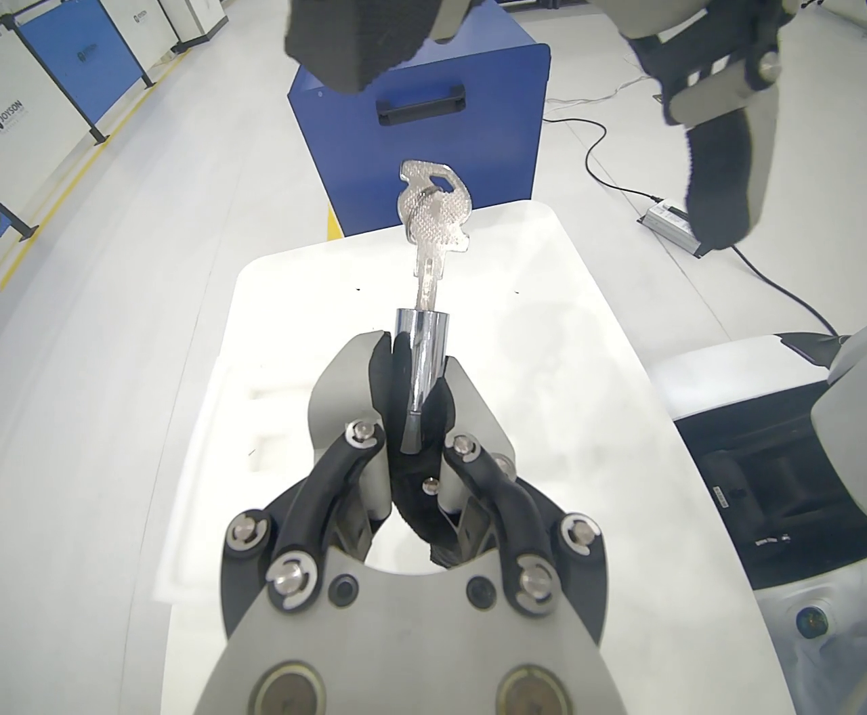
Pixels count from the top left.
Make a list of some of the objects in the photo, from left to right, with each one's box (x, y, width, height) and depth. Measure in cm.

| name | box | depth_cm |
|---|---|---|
| white plastic tray | [154, 360, 159, 244] | 40.3 |
| blue cabinet | [289, 0, 261, 236] | 50.9 |
| silver power adapter | [638, 200, 71, 58] | 124.2 |

